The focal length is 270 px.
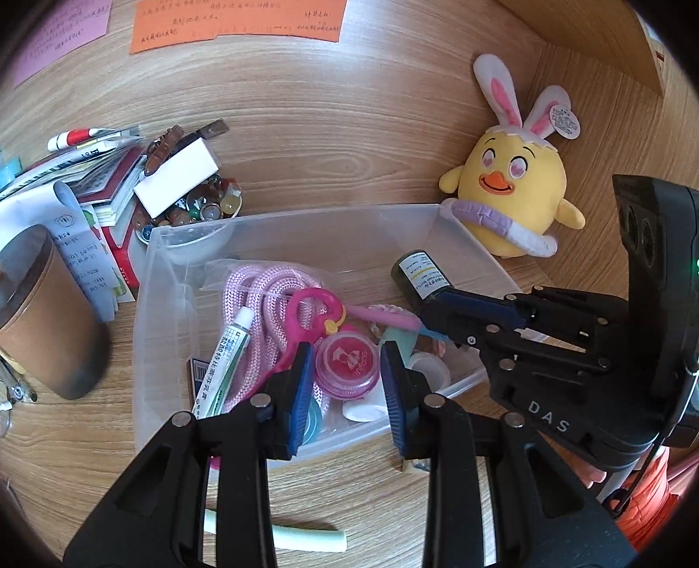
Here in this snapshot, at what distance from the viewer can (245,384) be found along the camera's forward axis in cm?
13.4

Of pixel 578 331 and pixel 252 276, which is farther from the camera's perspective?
pixel 252 276

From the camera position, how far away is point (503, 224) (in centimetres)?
25.6

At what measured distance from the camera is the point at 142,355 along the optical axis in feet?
0.31

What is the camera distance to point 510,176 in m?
0.26

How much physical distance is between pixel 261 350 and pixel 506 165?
1.040ft

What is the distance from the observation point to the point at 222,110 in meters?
0.20

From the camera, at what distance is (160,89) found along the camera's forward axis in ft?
0.51

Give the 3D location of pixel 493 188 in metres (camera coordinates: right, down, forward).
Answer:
(0.172, -0.112, 0.274)

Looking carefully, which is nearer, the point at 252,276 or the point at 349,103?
the point at 252,276

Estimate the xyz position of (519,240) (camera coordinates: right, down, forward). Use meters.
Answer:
(0.188, -0.047, 0.252)

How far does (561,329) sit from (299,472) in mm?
184

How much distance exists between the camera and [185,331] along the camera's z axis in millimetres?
176

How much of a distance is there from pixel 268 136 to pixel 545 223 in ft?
1.10

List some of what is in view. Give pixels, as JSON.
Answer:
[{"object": "pink round case", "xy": [347, 365]}]

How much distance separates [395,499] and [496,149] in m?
0.37

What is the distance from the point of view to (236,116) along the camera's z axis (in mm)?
214

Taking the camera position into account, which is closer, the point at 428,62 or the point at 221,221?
the point at 221,221
